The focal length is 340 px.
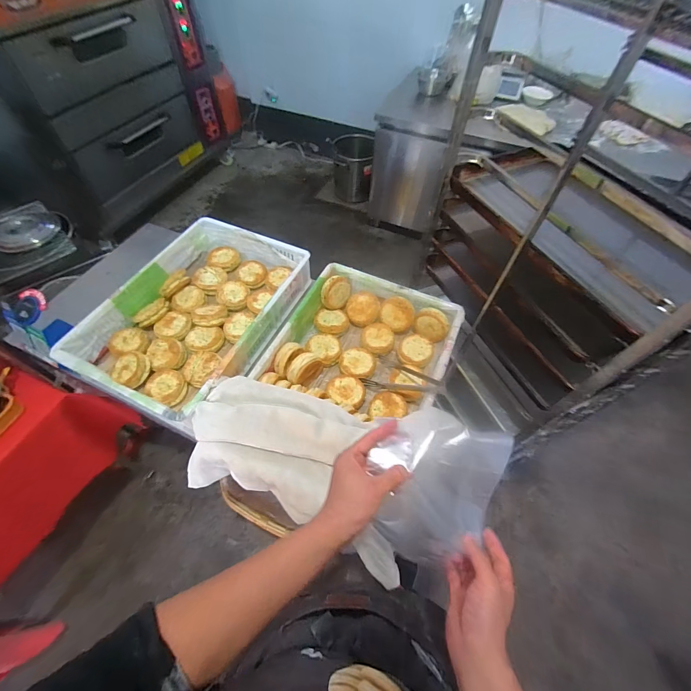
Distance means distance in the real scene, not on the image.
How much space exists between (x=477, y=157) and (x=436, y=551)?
2.698 ft

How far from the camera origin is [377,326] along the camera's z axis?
977 mm

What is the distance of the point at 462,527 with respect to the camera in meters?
0.49

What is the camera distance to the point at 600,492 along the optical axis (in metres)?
1.47

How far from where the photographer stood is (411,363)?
0.90 meters

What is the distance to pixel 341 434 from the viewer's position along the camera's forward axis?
0.68m

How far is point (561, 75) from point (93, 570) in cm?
335.3

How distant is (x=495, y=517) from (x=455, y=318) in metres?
1.06

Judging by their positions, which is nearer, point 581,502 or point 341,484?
point 341,484

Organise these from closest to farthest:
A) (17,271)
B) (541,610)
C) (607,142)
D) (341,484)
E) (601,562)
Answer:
(341,484)
(607,142)
(541,610)
(601,562)
(17,271)

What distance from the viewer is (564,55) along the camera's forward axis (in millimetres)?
1912

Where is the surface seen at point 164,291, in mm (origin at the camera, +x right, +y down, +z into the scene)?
(-537, -160, 999)

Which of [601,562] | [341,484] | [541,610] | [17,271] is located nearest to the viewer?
[341,484]

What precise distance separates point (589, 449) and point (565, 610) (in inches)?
24.73

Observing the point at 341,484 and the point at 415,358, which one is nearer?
the point at 341,484

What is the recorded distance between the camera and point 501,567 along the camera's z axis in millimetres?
480

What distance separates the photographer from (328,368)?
0.93 m

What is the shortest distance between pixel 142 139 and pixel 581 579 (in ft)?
11.25

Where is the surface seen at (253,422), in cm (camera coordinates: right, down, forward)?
(-18.7, 15.7, 68.2)

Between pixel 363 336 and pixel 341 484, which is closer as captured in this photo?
pixel 341 484

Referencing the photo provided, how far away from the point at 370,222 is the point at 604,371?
217.5 centimetres

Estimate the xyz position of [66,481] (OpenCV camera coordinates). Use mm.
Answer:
(-870, 426, 1051)

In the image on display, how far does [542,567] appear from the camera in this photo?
131.6 cm
